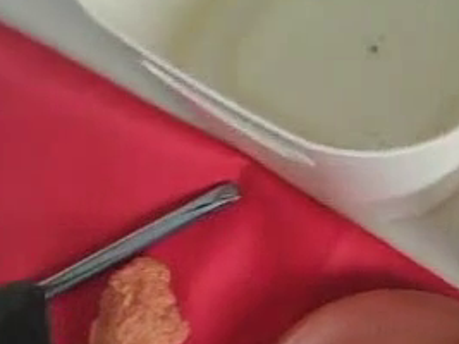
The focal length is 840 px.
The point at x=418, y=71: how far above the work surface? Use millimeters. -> Its height is 0 millimeters.
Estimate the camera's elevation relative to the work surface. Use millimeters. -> The camera is at 389 millimeters.
